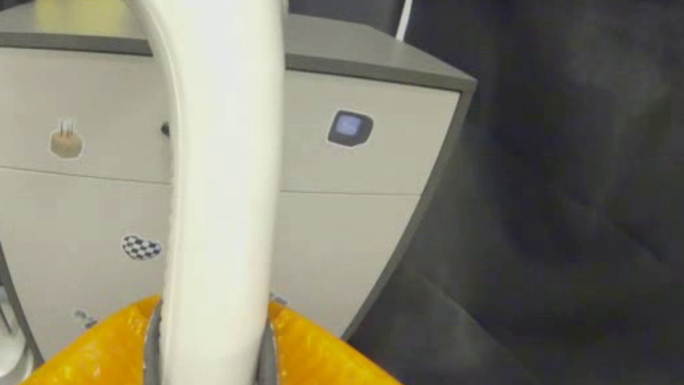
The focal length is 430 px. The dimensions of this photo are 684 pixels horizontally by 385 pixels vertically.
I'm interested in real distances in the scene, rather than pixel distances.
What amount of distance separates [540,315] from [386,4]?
0.901 meters

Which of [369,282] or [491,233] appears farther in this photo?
[491,233]

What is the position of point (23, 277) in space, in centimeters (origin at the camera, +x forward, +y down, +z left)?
(44.3, 15.1, 40.6)

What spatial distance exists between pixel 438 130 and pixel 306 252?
0.235 m

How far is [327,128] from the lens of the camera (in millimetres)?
434

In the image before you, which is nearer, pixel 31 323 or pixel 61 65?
pixel 61 65

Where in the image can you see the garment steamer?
[205, 179]

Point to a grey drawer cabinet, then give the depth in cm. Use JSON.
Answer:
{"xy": [379, 179], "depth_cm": 49.8}

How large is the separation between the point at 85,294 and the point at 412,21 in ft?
3.260

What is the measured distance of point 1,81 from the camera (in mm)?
286

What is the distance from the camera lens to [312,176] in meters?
0.466

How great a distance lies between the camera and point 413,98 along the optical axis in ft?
1.449

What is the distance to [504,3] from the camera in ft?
2.430

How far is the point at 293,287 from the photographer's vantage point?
22.91 inches

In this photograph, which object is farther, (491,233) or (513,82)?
(491,233)

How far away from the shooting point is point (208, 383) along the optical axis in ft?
0.332

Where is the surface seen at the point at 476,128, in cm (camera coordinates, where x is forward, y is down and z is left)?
(89.1, -14.4, -30.1)

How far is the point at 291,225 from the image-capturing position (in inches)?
19.84

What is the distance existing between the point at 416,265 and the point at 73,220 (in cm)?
88.2
